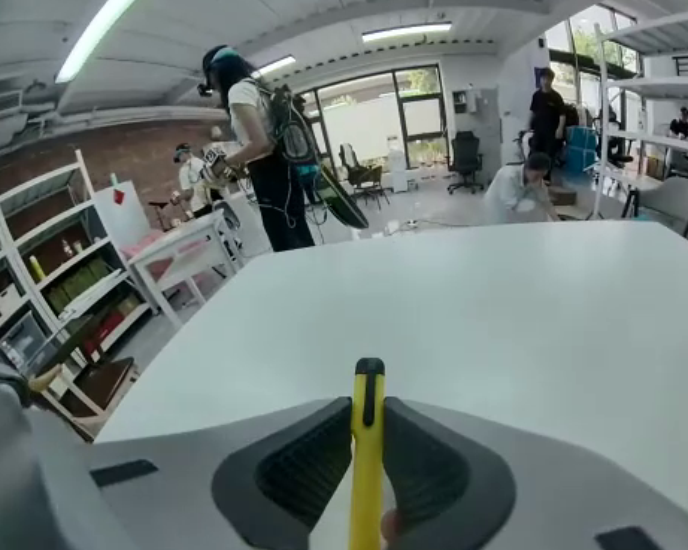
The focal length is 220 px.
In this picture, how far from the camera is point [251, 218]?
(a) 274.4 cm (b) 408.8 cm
(b) 408.8 cm
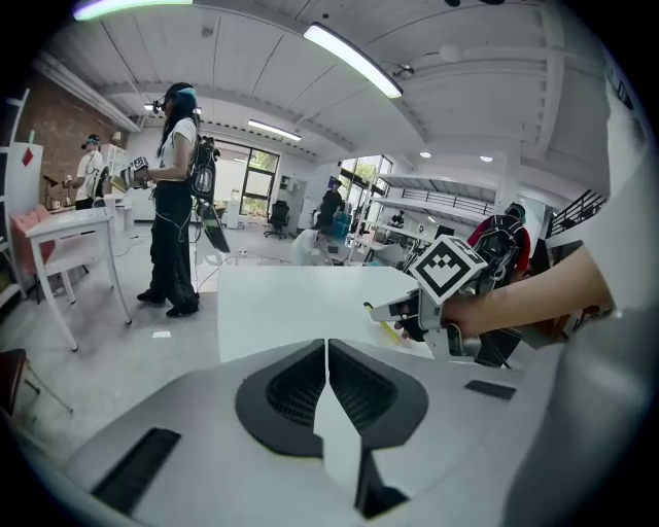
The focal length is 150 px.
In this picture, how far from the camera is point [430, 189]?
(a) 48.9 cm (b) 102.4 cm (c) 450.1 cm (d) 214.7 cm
(d) 214.7 cm
